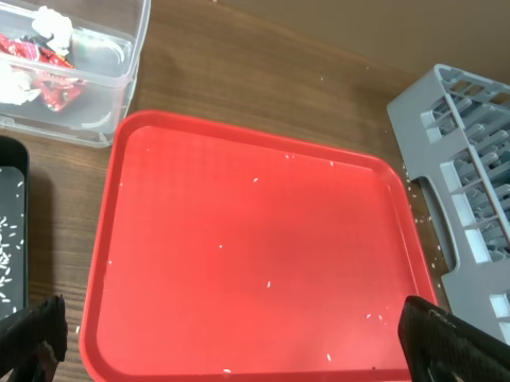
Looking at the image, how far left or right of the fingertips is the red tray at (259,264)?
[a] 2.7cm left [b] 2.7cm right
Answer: [b] 2.7cm right
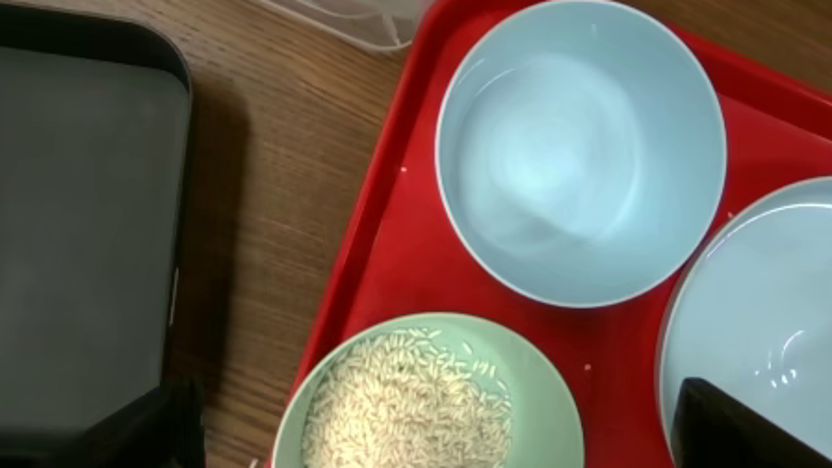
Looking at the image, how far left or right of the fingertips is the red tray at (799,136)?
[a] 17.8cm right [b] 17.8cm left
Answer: [a] 17.8cm right
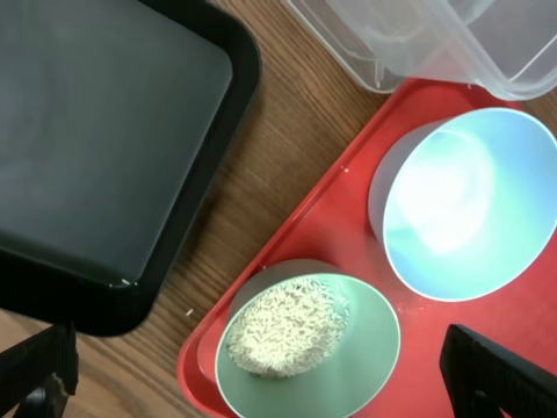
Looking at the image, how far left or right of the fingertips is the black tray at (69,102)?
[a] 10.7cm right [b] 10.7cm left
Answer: [b] 10.7cm left
